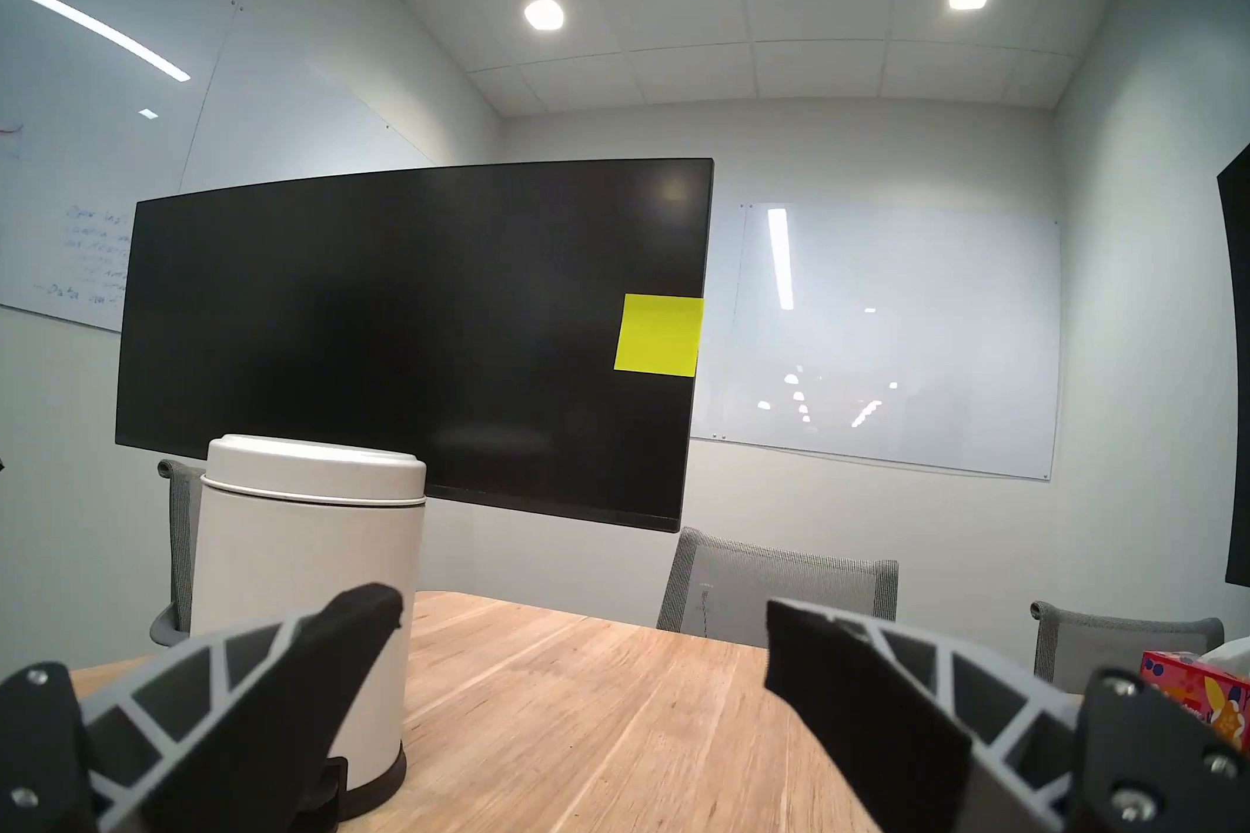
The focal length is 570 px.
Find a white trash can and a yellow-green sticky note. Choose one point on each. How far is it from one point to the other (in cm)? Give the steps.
White trash can: pixel (305, 549), depth: about 37.2 cm
Yellow-green sticky note: pixel (656, 332), depth: about 53.7 cm
Gap in the image plane: about 31.2 cm
Depth gap = 53.7 - 37.2 = 16.5 cm
Straight-line distance = sqrt(gap in the image plane^2 + depth gap^2) = sqrt(31.2^2 + 16.5^2) = 35.3 cm
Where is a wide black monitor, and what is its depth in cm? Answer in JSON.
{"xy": [405, 332], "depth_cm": 61.4}
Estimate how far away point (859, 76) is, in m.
2.52
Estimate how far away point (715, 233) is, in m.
2.92
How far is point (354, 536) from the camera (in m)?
0.39
